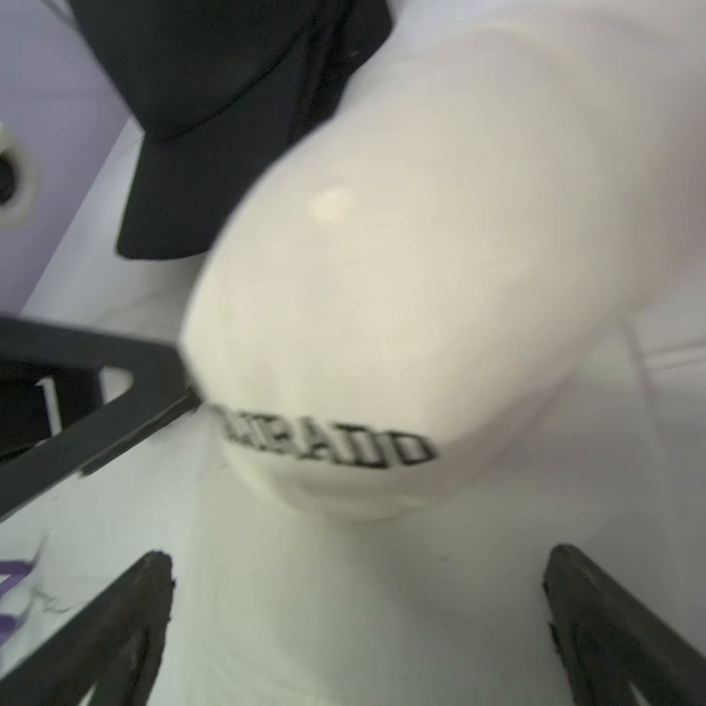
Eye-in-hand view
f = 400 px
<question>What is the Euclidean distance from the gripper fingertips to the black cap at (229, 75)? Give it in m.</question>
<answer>0.24</answer>
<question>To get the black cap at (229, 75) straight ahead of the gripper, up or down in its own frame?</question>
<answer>up</answer>
